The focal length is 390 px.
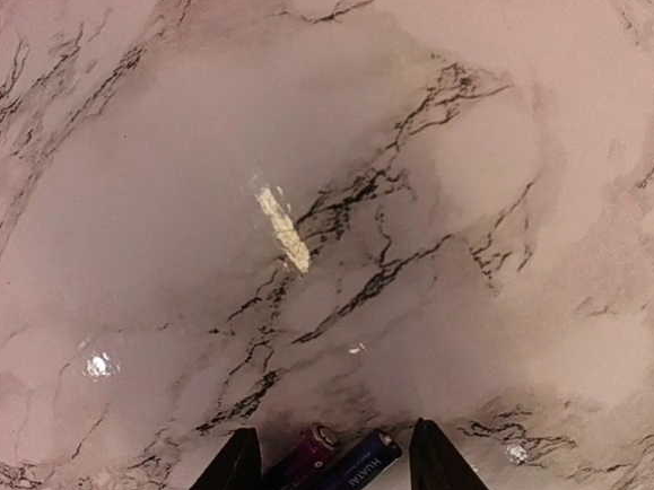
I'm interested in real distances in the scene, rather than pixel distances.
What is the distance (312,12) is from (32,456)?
0.591ft

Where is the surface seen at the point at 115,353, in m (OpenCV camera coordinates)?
(-0.062, 0.032, 0.100)

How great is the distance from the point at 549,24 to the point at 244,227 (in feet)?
0.36

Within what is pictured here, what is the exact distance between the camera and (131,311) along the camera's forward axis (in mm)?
99

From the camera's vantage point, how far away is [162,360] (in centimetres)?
9.9

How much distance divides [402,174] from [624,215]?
0.07 m

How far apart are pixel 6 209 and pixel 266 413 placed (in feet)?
0.36

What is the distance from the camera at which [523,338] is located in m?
0.09

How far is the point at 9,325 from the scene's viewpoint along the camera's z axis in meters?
0.10

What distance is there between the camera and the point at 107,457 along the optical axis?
10.0 centimetres

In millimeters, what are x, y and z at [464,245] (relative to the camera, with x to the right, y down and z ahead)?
(35, 0, 95)

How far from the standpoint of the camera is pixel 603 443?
0.304 ft

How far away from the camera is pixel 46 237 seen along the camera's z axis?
0.10 meters

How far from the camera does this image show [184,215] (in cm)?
9.8

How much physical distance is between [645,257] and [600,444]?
61 millimetres

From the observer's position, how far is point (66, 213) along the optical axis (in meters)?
0.10

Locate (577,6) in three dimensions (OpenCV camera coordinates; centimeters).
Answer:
(8.2, -7.9, 9.3)

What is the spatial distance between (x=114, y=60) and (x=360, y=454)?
0.13m
